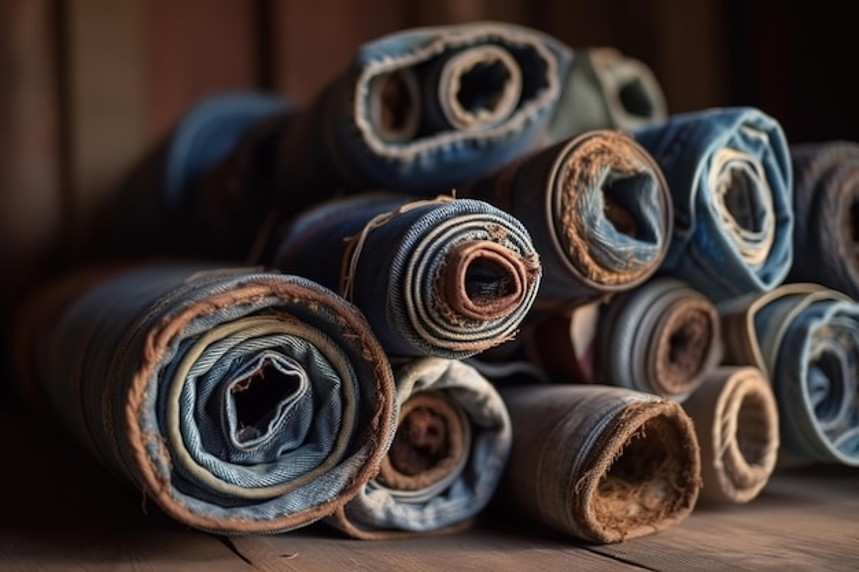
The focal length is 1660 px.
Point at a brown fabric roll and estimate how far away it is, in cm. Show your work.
Position in the image: (600, 461)
Opposite edges: (513, 445), (700, 480)
Size in the image = √((700 − 513)² + (480 − 445)²) = 190 px
Real size ≈ 10.4 cm
Distance = focal length × real size ÷ size in the image = 1660 × 10.4 ÷ 190 = 90.9 cm
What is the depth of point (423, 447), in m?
0.933
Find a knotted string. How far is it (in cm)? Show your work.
Position in the image: (364, 233)
Opposite edges: (338, 281), (454, 189)
Size in the image = √((454 − 338)² + (281 − 189)²) = 148 px
Real size ≈ 7.9 cm
Distance = focal length × real size ÷ size in the image = 1660 × 7.9 ÷ 148 = 88.6 cm
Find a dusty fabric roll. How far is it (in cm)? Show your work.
Position in the image: (216, 391)
Opposite edges: (21, 331), (389, 443)
Size in the image = √((389 − 21)² + (443 − 331)²) = 385 px
Real size ≈ 19.4 cm
Distance = focal length × real size ÷ size in the image = 1660 × 19.4 ÷ 385 = 83.6 cm
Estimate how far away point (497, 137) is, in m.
1.057
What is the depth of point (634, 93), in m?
1.247
